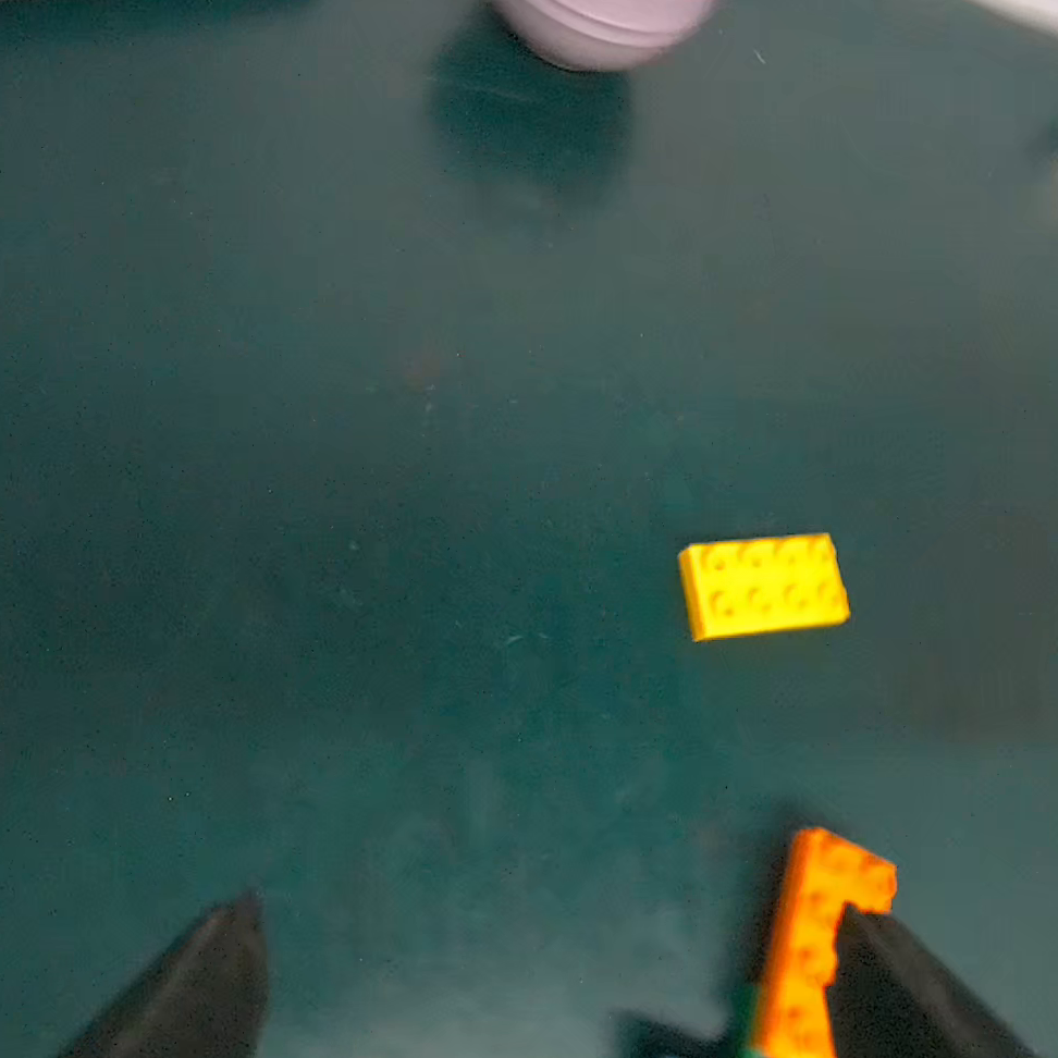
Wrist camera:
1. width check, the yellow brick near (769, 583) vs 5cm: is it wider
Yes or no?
no
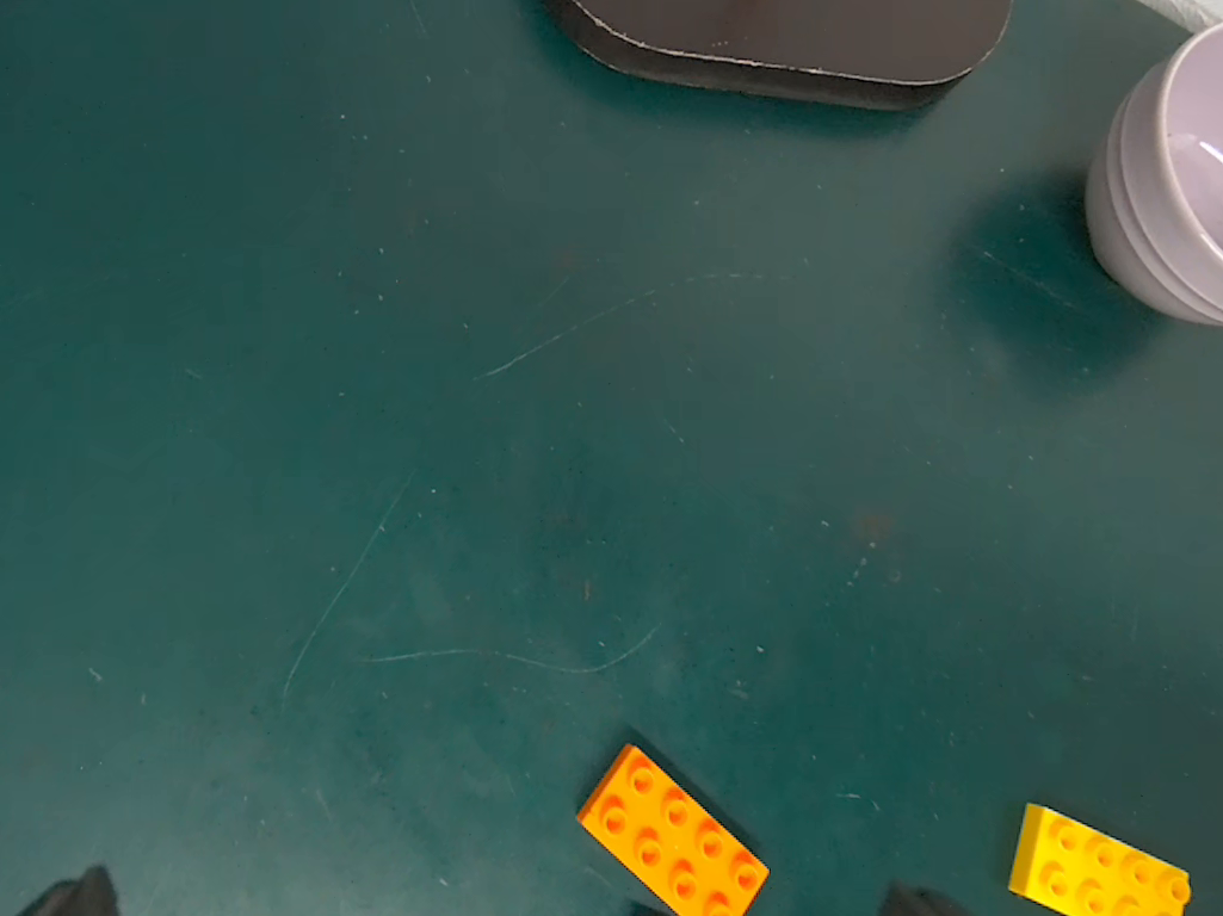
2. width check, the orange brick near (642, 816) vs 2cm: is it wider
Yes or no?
yes
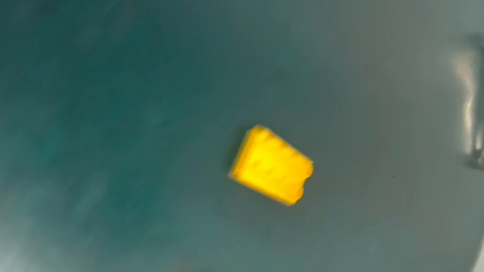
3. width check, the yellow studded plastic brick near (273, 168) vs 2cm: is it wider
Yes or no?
yes
